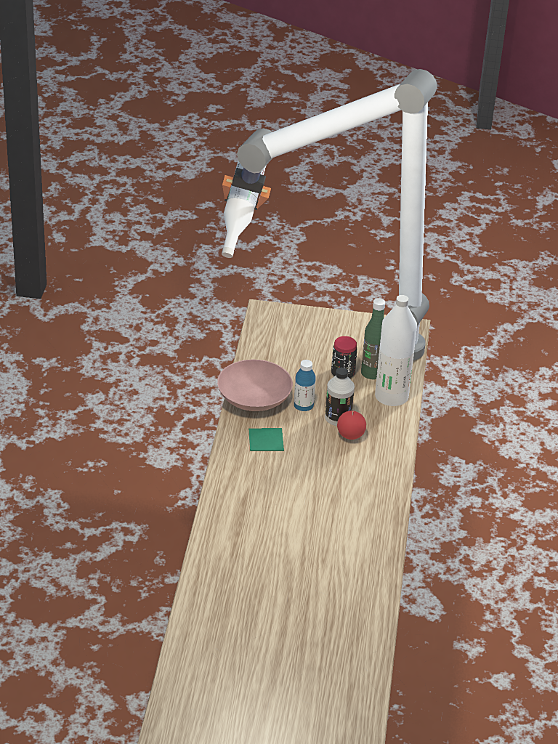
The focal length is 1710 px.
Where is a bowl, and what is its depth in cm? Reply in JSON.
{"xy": [254, 384], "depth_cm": 444.5}
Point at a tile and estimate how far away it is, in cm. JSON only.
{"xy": [266, 439], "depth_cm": 427.8}
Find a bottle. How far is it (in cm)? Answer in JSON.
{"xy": [304, 386], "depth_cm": 432.7}
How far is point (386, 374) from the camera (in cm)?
435.3
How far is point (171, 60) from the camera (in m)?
7.054
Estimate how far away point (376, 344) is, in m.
4.419
